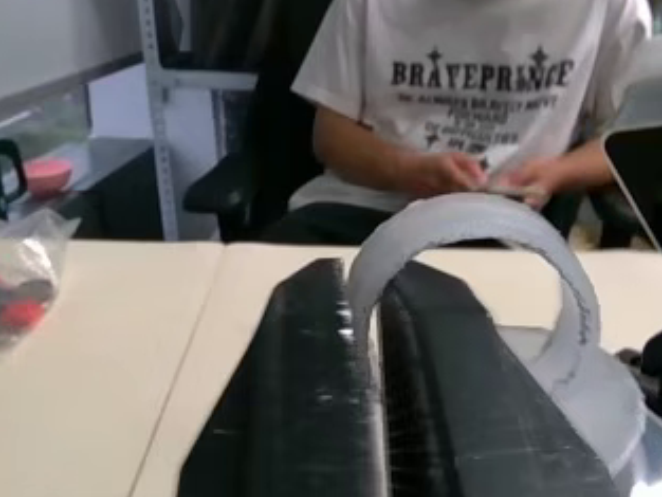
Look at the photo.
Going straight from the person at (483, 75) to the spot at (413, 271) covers 111 centimeters.
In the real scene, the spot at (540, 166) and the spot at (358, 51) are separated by 30 centimeters, point to point.
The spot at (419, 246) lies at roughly 9 centimeters from the camera.
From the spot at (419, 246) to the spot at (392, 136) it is 113 centimeters.
